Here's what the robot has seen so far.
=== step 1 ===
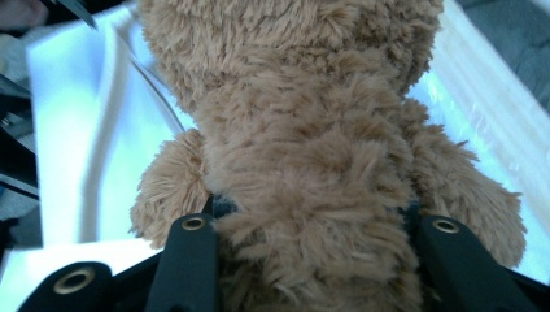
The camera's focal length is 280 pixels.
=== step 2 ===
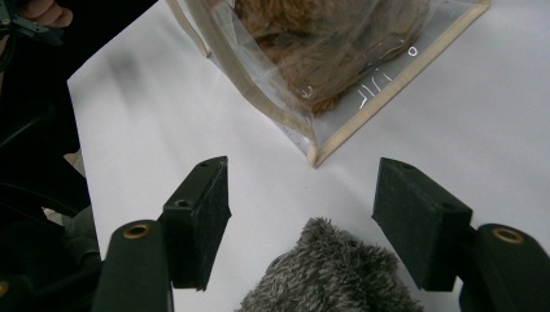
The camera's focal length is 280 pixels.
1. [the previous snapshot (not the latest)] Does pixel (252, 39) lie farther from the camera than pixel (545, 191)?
no
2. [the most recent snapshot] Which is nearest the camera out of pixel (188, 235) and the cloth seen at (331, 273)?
pixel (188, 235)
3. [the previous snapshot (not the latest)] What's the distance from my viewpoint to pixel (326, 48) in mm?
about 89 millimeters
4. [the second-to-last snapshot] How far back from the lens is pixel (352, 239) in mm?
about 68 millimeters
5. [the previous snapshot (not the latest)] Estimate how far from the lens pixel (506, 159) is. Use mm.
about 282 millimeters
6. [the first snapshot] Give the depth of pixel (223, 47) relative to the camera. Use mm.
about 93 millimeters
